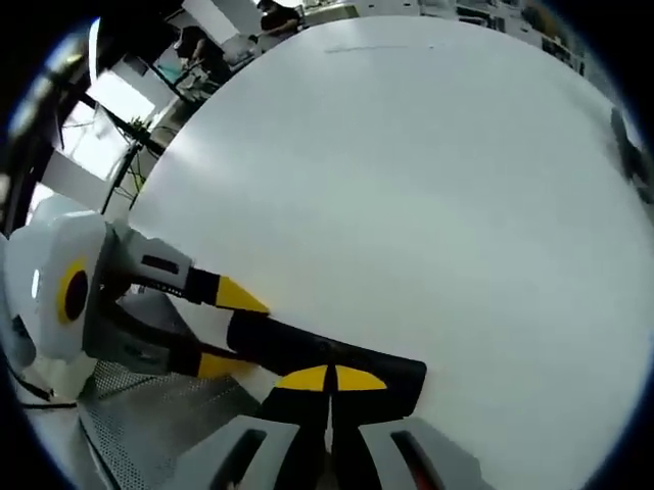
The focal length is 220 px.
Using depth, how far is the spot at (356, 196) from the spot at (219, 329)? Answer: 176 millimeters.
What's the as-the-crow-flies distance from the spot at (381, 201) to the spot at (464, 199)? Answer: 67 millimeters.
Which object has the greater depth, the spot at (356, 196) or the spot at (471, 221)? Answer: The spot at (356, 196).
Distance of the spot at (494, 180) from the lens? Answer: 130 millimeters.
